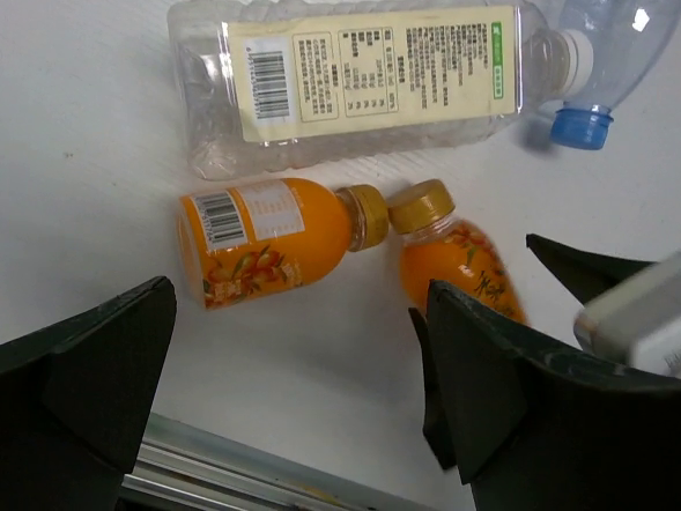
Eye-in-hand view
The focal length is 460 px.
Please estimate the fingertips' distance from the orange-filled bottle located at (271, 236). No need to be exact.
=> Close to 8 centimeters.
how much further forward from fingertips to the blue-capped bottle located at (626, 1)
No need to be exact.
=> Approx. 20 centimeters.
how far do the fingers have to go forward to get to the blue cap located at (579, 128)
No need to be exact.
=> Roughly 15 centimeters ahead of the tips.
Quick check: fingertips to the white cap located at (579, 45), along the approach axis, how far? No need to be exact.
=> It's 16 centimeters.
